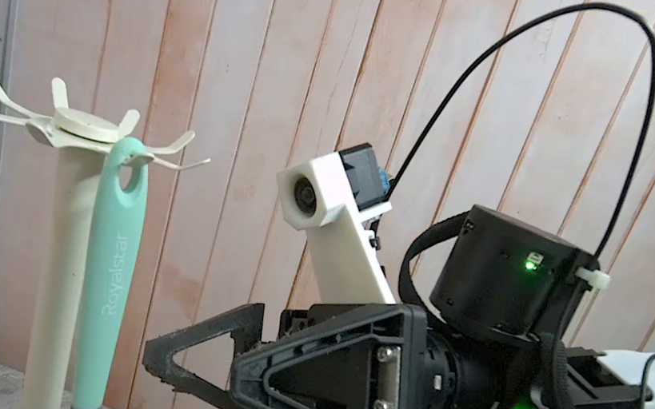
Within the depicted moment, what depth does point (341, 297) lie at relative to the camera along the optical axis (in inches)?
11.80

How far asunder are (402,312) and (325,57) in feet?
1.590

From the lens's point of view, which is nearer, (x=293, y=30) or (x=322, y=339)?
(x=322, y=339)

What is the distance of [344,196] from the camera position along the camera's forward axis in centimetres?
28.4

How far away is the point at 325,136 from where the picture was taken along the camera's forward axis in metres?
0.686

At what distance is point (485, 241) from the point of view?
309 millimetres

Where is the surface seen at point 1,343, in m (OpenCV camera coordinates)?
(-0.477, 0.187, 0.708)

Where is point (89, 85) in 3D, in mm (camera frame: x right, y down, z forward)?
(-306, -140, 679)

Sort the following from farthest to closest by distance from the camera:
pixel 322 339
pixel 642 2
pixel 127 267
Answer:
pixel 642 2 → pixel 322 339 → pixel 127 267

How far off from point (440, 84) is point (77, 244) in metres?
0.535

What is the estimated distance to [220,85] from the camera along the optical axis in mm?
682

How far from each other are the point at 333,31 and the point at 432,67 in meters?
0.120

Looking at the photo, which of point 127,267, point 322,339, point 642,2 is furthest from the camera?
point 642,2

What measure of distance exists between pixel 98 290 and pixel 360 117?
0.512 meters

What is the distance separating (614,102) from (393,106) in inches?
9.26

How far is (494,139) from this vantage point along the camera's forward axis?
67.9 cm

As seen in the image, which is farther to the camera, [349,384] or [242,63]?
[242,63]

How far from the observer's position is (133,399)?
73.1 cm

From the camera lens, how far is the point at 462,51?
67.2cm

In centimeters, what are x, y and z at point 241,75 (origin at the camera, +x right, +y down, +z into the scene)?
(-11.1, -14.2, 68.1)

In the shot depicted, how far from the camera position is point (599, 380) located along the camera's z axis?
1.093ft

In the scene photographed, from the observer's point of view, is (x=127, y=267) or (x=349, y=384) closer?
(x=127, y=267)

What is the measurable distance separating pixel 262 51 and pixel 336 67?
0.090 m
